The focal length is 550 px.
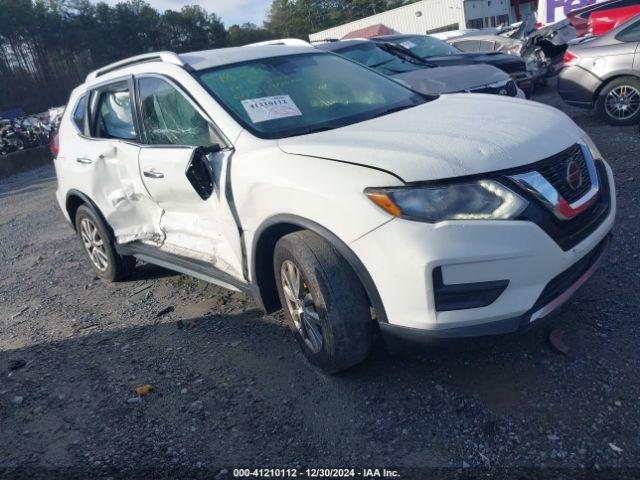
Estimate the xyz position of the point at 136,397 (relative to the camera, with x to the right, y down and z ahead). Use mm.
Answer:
(-1073, 921, 3219)

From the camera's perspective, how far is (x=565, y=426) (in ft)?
7.94

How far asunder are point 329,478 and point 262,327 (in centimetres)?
153

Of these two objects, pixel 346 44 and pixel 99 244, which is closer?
pixel 99 244

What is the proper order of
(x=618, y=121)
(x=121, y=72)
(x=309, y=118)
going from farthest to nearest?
(x=618, y=121) → (x=121, y=72) → (x=309, y=118)

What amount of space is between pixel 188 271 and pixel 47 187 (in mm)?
10293

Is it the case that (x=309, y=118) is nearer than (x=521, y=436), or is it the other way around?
(x=521, y=436)

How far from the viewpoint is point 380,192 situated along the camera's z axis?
244 cm

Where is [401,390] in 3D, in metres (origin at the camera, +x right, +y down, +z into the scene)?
(0.42, 0.78, 2.87)

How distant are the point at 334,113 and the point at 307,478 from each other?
209 centimetres

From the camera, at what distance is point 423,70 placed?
7.18 m

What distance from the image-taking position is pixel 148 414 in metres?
3.03

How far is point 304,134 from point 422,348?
1339mm

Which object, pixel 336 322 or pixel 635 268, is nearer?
pixel 336 322

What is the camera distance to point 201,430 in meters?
2.82

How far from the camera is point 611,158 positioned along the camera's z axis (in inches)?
239

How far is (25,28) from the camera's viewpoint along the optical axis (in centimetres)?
4275

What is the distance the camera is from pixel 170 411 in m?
3.03

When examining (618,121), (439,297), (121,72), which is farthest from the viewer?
(618,121)

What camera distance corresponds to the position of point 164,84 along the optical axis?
365 centimetres

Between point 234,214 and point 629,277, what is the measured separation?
2.55 metres

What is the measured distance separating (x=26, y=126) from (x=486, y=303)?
22.1 meters

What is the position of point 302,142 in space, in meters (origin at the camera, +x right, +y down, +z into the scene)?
(-0.09, -0.51, 2.89)
